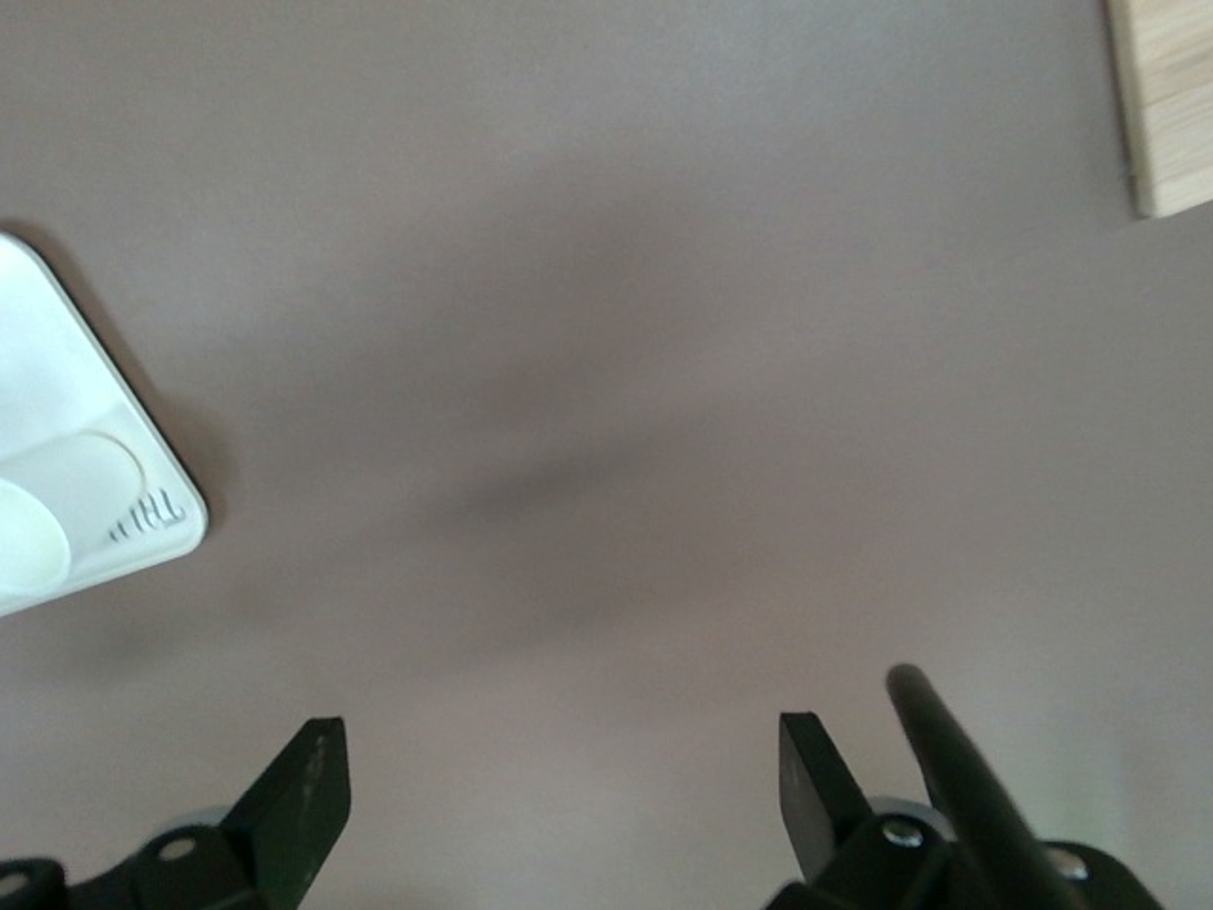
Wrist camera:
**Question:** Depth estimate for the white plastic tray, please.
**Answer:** 0.447 m.

